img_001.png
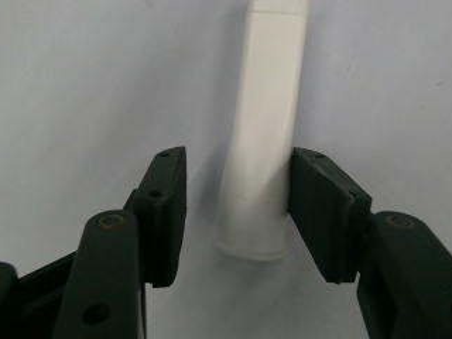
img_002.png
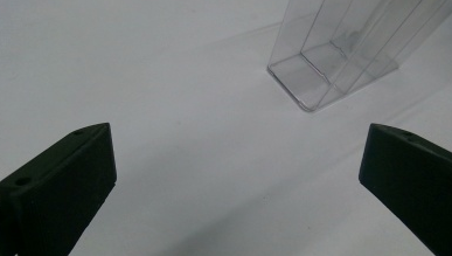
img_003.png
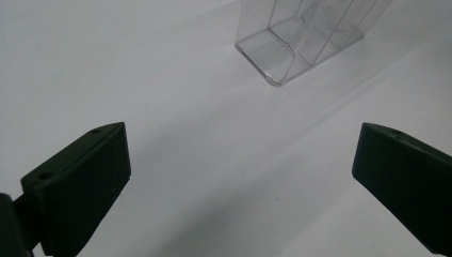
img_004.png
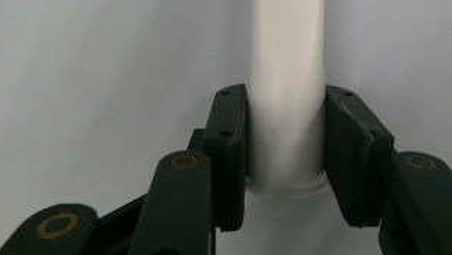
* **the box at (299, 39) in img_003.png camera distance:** 158 millimetres
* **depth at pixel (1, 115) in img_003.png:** 156 millimetres
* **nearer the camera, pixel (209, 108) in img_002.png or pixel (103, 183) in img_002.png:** Pixel (103, 183) in img_002.png
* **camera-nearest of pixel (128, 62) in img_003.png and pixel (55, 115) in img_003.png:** Pixel (55, 115) in img_003.png
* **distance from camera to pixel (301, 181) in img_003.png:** 156 millimetres
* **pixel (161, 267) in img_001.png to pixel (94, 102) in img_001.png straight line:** 81 millimetres
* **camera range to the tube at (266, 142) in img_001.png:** 97 millimetres
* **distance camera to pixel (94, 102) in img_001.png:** 123 millimetres
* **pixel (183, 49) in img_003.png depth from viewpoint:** 201 millimetres
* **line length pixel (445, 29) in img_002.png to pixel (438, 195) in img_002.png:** 331 millimetres
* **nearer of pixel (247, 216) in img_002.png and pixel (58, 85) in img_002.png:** Pixel (247, 216) in img_002.png
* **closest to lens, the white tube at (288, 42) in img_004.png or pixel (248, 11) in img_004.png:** The white tube at (288, 42) in img_004.png
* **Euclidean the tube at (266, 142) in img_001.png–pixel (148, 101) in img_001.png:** 53 millimetres
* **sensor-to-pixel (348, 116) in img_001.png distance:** 116 millimetres
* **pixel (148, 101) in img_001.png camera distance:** 121 millimetres
